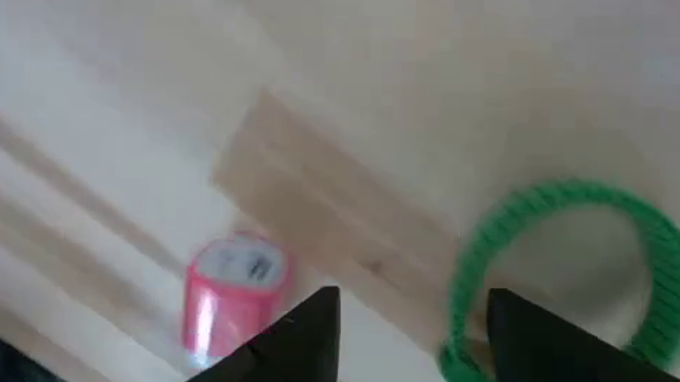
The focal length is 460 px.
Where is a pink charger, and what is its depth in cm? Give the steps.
Position in the image: (239, 270)
Endpoints: (183, 324), (284, 252)
Apparent size = √((284 - 183)² + (324 - 252)²) = 124 px
Physical size ≈ 3.7 cm
Distance = focal length × physical size / apparent size = 460 × 3.7 / 124 = 13.7 cm
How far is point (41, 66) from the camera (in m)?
0.142
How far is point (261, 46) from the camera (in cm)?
12.5
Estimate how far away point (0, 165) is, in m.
0.164
